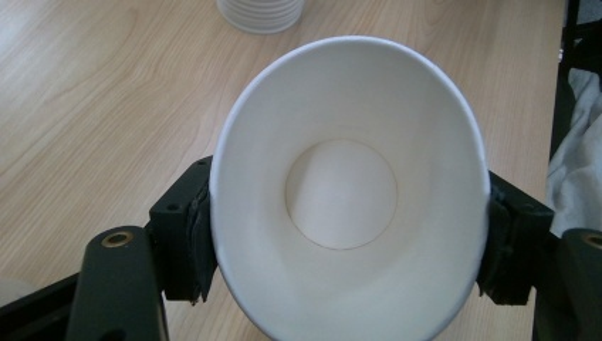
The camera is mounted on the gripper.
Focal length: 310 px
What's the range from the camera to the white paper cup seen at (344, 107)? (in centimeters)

That's 10.8 cm.

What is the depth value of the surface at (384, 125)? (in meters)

The depth is 0.110 m.

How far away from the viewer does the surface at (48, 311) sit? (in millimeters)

I'd say 60 mm.

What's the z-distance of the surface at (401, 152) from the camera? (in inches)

The surface at (401, 152) sits about 4.5 in away.

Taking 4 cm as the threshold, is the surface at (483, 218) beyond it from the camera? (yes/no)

yes

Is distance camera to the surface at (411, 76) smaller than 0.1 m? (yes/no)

yes

